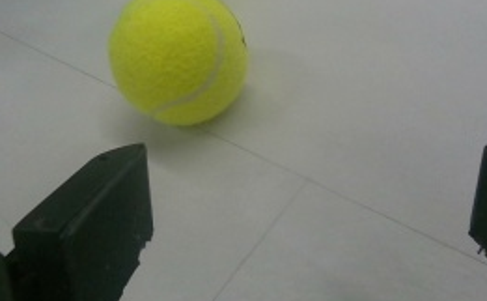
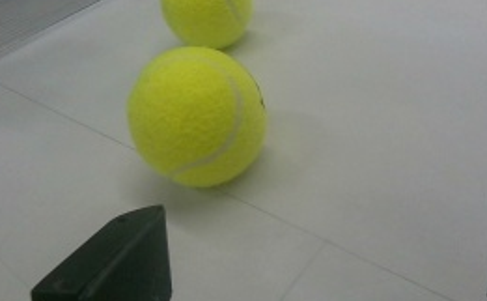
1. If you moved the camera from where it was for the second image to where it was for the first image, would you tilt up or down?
down
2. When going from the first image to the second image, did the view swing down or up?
up
